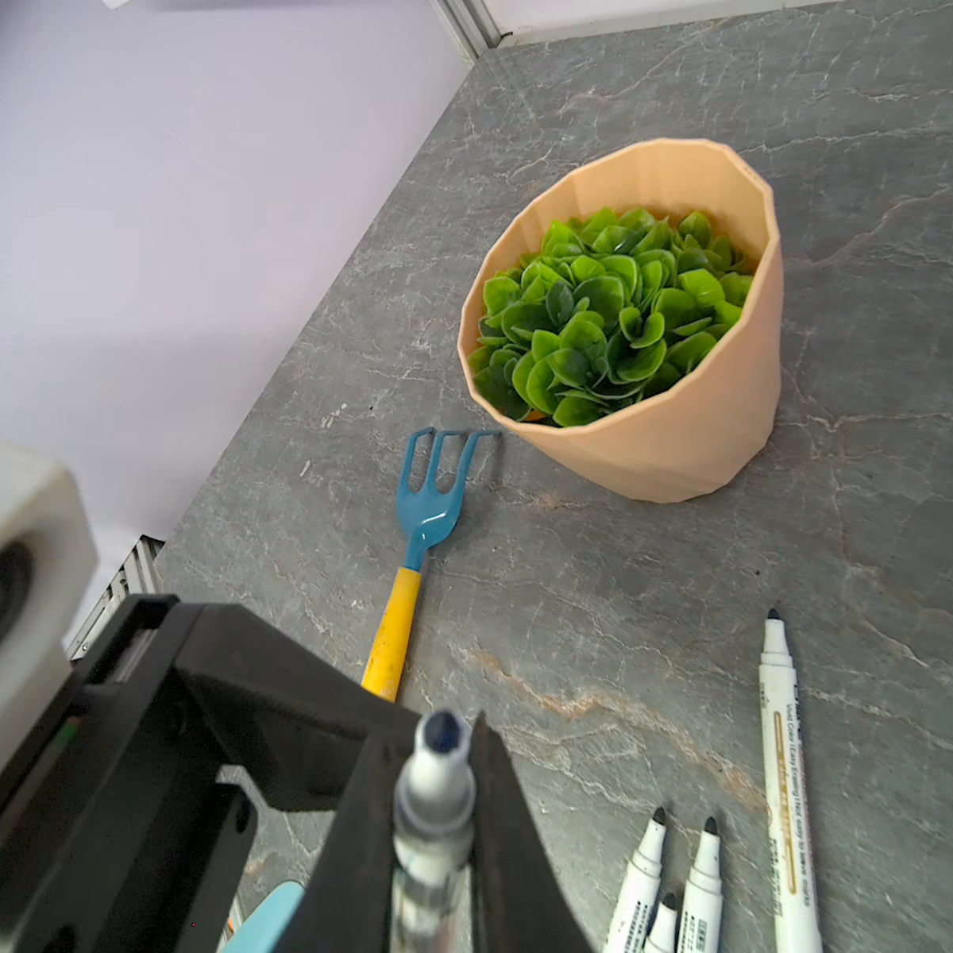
With a left-right mirroring error, which side of the gripper would the green plant show up on in the camera image, right or left? Left
If you walked around to the far side and faced the camera, would the yellow handle be on your left or right relative to the green plant? Right
Of the statements the green plant is nearer or the yellow handle is nearer, regarding closeness to the lens, which one holds? The green plant is nearer
Judging sizes from this photo as if everything were the same distance away, would you underestimate or overestimate the size of the yellow handle relative to the green plant? Underestimate
